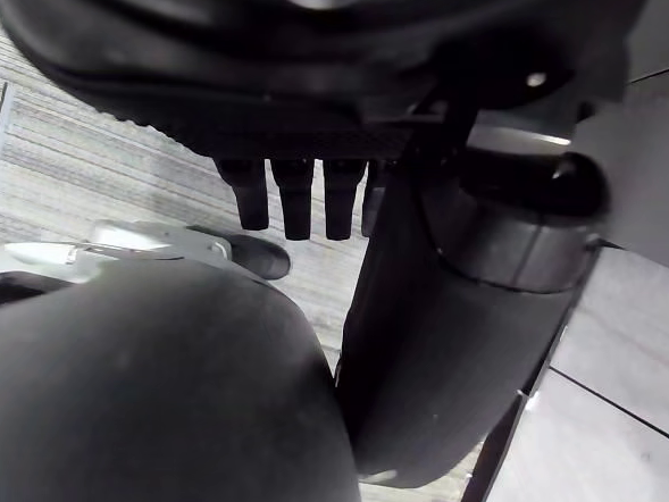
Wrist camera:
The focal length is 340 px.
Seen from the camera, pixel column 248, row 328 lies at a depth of 9 cm.
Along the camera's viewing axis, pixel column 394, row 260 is 6 cm out.
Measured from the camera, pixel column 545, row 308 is 6 cm away.
